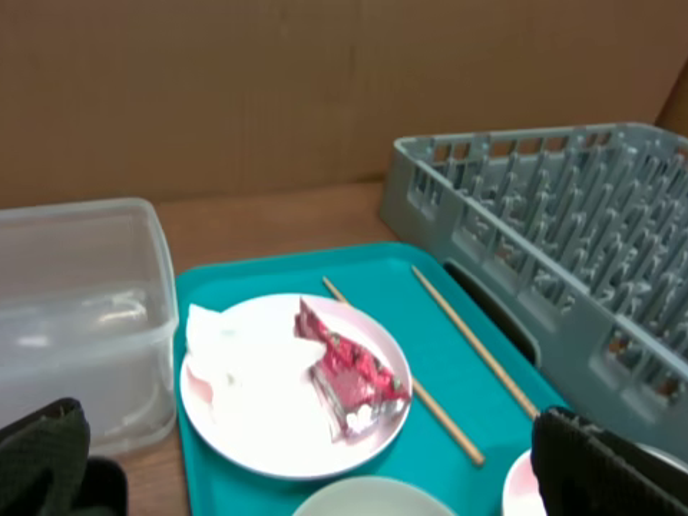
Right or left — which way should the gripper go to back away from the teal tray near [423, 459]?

left

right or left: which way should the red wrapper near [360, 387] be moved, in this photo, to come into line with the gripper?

left

